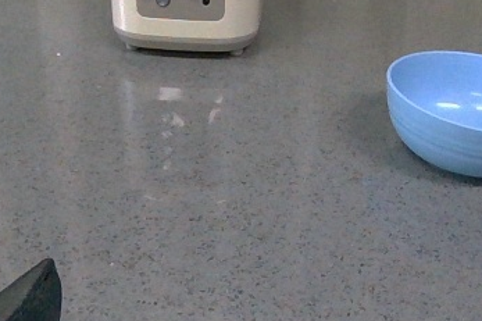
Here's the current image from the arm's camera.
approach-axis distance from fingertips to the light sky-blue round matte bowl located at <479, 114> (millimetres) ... 324
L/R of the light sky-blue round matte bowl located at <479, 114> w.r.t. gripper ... right
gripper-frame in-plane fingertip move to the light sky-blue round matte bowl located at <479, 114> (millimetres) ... 188 to the right, then 117 down
